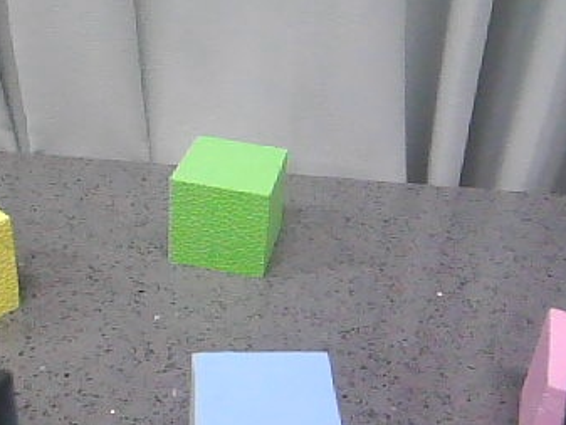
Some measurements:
What's the z-distance of the surface at column 382, row 333 from the camera (cm)? Format: JSON -> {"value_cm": 47.2}
What is the distance between the surface at column 514, row 356 and the surface at column 123, row 140, measured point to point (cm)? Format: JSON -> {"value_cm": 32.0}
So how far away from us is the surface at column 74, row 338 in this picture (cm)? Format: JSON -> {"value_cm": 44.7}
Estimate the distance from the camera to the surface at column 541, row 259. Answer in cm. Format: JSON -> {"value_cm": 55.3}
Okay, the surface at column 514, row 356 versus the surface at column 123, row 140: which one's closer to the camera? Format: JSON -> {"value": "surface at column 514, row 356"}
hey which is further back, the surface at column 130, row 276 or the surface at column 526, row 46
Format: JSON -> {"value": "surface at column 526, row 46"}
Distance from the surface at column 541, row 259 to the surface at column 74, row 338 (cm)? Format: JSON -> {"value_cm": 30.8}
